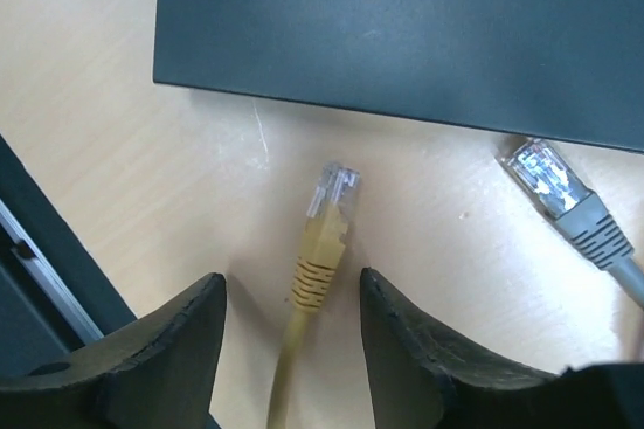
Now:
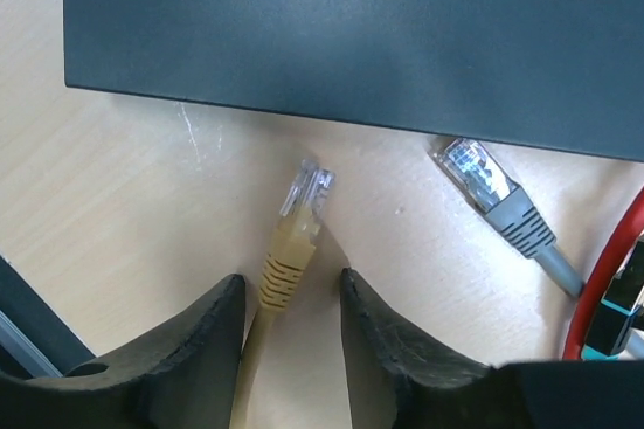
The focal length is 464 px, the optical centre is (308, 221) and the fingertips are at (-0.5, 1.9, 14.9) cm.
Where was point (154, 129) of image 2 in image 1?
[228, 127]
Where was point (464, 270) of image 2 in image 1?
[531, 280]
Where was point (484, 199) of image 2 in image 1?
[554, 204]
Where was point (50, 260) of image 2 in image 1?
[125, 251]
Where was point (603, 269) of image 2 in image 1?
out of view
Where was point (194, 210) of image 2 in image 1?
[256, 209]
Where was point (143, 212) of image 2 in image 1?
[210, 208]
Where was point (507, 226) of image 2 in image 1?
[579, 234]
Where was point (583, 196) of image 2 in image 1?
out of view
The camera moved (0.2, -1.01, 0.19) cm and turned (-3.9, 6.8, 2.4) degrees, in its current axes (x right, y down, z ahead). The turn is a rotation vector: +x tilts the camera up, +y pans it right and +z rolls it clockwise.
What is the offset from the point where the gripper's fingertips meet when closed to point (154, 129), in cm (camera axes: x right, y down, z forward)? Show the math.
Same point in image 1: (228, 127)
Lens distortion: small
With the camera's turn undone = (228, 127) rotated by (3.9, -6.8, -2.4) degrees = (163, 95)
Parallax in y = 95 - 129 = -34 px
Pixels from centre = 95 - 221 = -126 px
Depth = (focal length × move down - pixels from centre × move ahead) / parallax = (464 × (-1.01) - (-126) × 0.19) / (-34) = (-468.64 - (-23.94)) / (-34) = -444.7 / (-34) = 13.1 cm
Right of the camera = (x - centre x) × depth / focal length = (154 - 308) × 13.1 / 464 = -4.3 cm
Down from the camera = (y - centre y) × depth / focal length = (129 - 221) × 13.1 / 464 = -2.6 cm
From the fingertips = (right, down, depth) - fingertips = (-4.3, -2.6, 13.1) - (-0.5, 1.9, 14.9) = (-3.8, -4.5, -1.8) cm
Would closing now pinch that exact spot? no
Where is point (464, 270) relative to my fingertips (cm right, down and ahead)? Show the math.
Same point in image 1: (531, 280)
Lens distortion: small
With the camera's turn undone = (531, 280) rotated by (3.9, -6.8, -2.4) degrees = (467, 238)
Parallax in y = 238 - 270 = -32 px
Pixels from centre = 238 - 221 = 17 px
Depth = (focal length × move down - pixels from centre × move ahead) / parallax = (464 × (-1.01) - 17 × 0.19) / (-32) = (-468.64 - 3.23) / (-32) = -471.87 / (-32) = 14.7 cm
Right of the camera = (x - centre x) × depth / focal length = (464 - 308) × 14.7 / 464 = 4.9 cm
Down from the camera = (y - centre y) × depth / focal length = (270 - 221) × 14.7 / 464 = 1.6 cm
From the fingertips = (right, down, depth) - fingertips = (4.9, 1.6, 14.7) - (-0.5, 1.9, 14.9) = (5.4, -0.3, -0.2) cm
Would closing now pinch that exact spot? no
